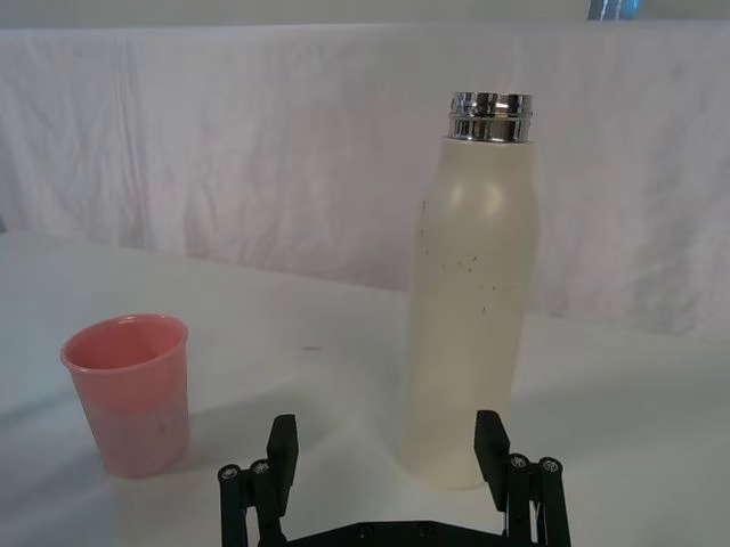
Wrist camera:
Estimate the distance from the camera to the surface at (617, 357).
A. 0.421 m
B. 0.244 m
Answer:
A
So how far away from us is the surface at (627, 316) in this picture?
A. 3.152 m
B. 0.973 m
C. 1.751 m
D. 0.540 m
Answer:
D
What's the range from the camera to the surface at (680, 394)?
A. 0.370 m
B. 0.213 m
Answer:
A
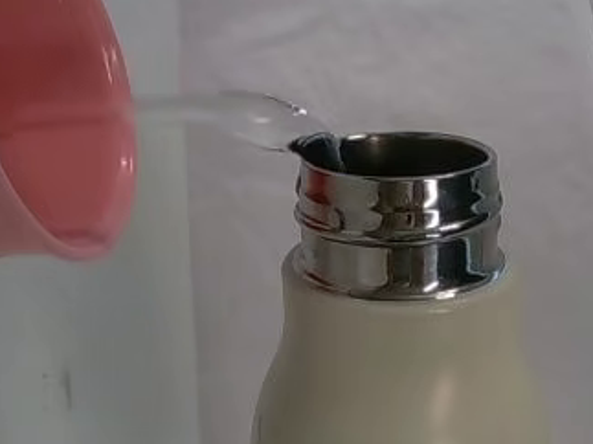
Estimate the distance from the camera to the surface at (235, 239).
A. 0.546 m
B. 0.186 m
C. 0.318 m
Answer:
A
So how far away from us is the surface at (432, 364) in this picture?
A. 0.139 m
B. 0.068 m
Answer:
A
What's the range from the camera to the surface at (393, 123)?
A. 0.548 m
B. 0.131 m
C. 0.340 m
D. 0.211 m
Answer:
A
